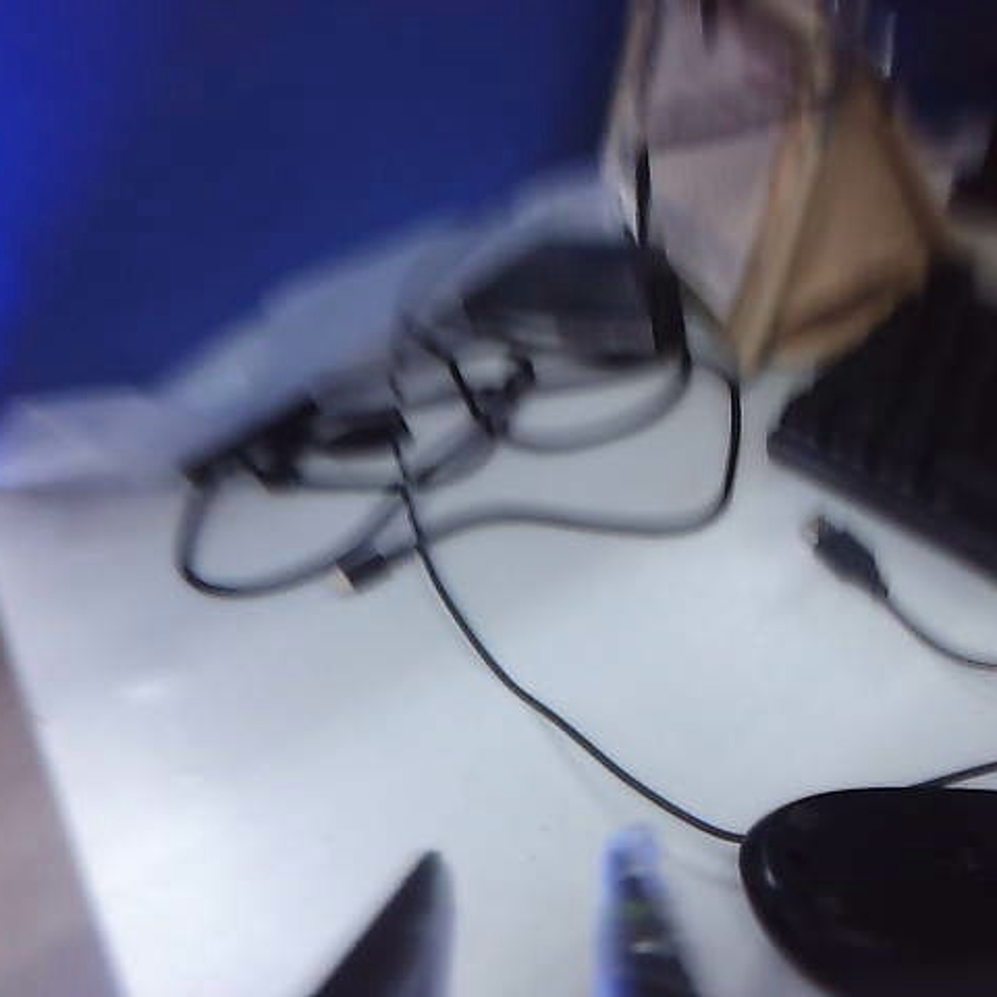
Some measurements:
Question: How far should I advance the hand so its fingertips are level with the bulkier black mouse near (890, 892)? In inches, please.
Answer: About 3.6 inches

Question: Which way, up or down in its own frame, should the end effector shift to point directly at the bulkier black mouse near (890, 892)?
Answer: Down

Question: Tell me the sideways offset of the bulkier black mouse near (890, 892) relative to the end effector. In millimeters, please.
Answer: Right: 77 millimeters

